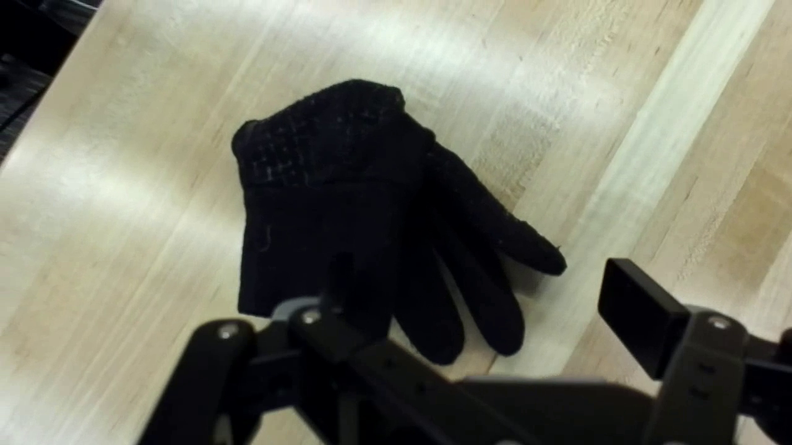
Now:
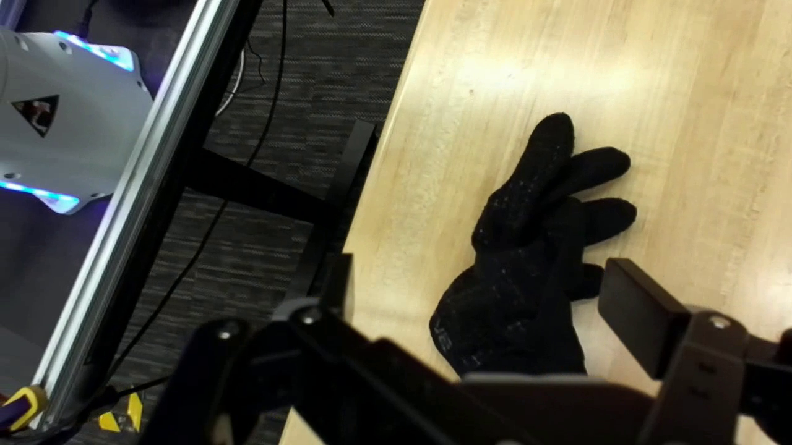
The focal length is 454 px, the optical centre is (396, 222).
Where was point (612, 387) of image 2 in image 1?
on the gripper
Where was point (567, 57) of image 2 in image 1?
out of view
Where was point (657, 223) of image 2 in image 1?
hidden
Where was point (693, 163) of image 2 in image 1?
[468, 112]
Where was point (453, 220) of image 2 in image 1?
[166, 119]
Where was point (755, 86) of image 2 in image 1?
[566, 33]
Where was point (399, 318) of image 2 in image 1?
[66, 230]
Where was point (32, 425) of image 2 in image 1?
out of view
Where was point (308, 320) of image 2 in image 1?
on the gripper
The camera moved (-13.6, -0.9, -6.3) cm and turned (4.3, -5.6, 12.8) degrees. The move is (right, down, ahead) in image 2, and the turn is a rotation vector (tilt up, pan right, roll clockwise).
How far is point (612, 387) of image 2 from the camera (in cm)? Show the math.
Same point in image 1: it moves with the camera, so can't triangulate
Depth: about 9.4 cm
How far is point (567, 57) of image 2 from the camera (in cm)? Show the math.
Same point in image 1: out of view, so can't triangulate
Depth: about 30.0 cm
